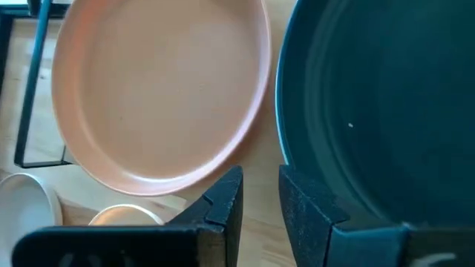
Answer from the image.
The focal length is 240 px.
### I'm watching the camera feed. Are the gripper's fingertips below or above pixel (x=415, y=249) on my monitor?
above

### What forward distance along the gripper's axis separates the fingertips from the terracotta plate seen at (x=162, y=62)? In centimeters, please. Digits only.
10.8

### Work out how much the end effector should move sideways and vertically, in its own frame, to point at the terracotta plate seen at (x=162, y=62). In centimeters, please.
7.6 to the left, 4.1 up

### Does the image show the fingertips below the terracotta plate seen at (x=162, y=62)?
yes

